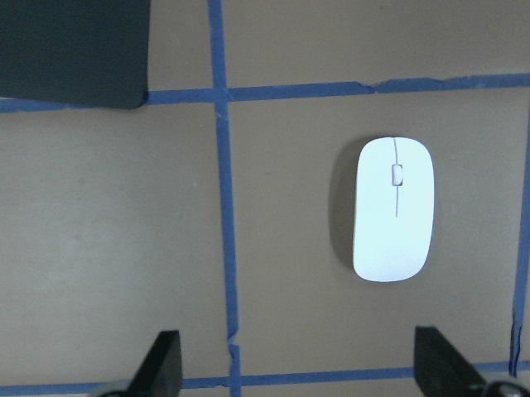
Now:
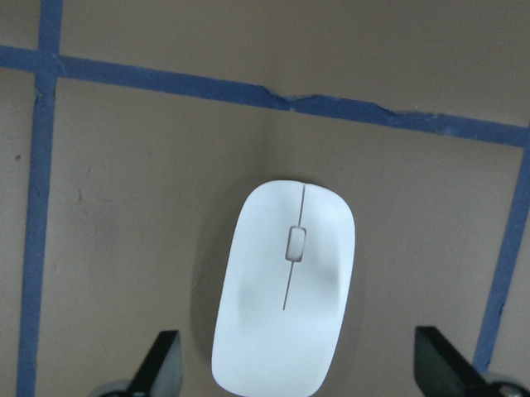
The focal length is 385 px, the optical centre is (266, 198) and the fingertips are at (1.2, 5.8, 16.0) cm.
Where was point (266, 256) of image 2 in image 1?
[380, 186]
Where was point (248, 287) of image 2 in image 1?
[372, 207]
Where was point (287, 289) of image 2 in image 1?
[397, 204]
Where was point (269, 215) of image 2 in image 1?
[376, 161]
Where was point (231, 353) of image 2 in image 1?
[366, 253]
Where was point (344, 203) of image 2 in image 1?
[422, 145]
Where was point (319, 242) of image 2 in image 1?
[411, 171]
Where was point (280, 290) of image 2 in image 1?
[392, 205]
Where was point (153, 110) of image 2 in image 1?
[289, 110]
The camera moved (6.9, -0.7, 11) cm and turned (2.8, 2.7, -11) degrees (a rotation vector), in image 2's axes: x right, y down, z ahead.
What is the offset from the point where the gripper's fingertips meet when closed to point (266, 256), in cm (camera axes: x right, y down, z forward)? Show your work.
In image 1: (380, 186)
Lens distortion: small
Corrected for the turn = (380, 186) rotated by (-2.8, -2.7, 11) degrees = (359, 225)
Parallax in x = 359 - 266 = 93 px
Pixels from centre = 359 - 266 = 93 px
Depth = (focal length * move right - pixels from centre * move ahead) / parallax = (385 * 6.9 - 93 * 11) / 93 = (2656.5 - 1023) / 93 = 1633.5 / 93 = 17.6 cm
Right of the camera = (x - centre x) * depth / focal length = (266 - 266) * 17.6 / 385 = 0.0 cm
Down from the camera = (y - centre y) * depth / focal length = (256 - 198) * 17.6 / 385 = 2.7 cm
Offset = (right, down, depth) - fingertips = (0.0, 2.7, 17.6) - (1.2, 5.8, 16.0) = (-1.2, -3.1, 1.6) cm
Between the fingers? no
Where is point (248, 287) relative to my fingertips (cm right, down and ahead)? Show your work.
In image 1: (372, 207)
Lens distortion: small
Corrected for the turn = (372, 207) rotated by (-2.8, -2.7, 11) degrees = (348, 244)
Parallax in x = 348 - 248 = 100 px
Pixels from centre = 348 - 266 = 82 px
Depth = (focal length * move right - pixels from centre * move ahead) / parallax = (385 * 6.9 - 82 * 11) / 100 = (2656.5 - 902) / 100 = 1754.5 / 100 = 17.5 cm
Right of the camera = (x - centre x) * depth / focal length = (248 - 266) * 17.5 / 385 = -0.8 cm
Down from the camera = (y - centre y) * depth / focal length = (287 - 198) * 17.5 / 385 = 4.0 cm
Offset = (right, down, depth) - fingertips = (-0.8, 4.0, 17.5) - (1.2, 5.8, 16.0) = (-2.0, -1.8, 1.5) cm
Between the fingers? no
